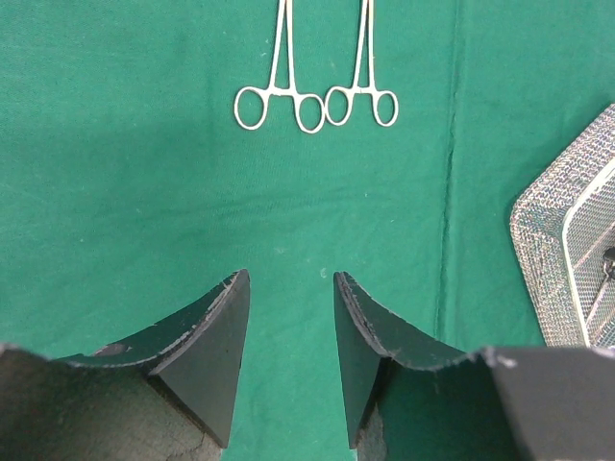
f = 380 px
Prompt: How deep is the scissors at x=257, y=91 relative to the fingertips, in the gripper's pointing direction?
A) 0.33 metres
B) 0.16 metres
Response: B

Prompt: The gripper needs to line up with the scissors at x=257, y=91; what side-to-side move does that take?
A) right 0.03 metres
B) left 0.03 metres
Response: B

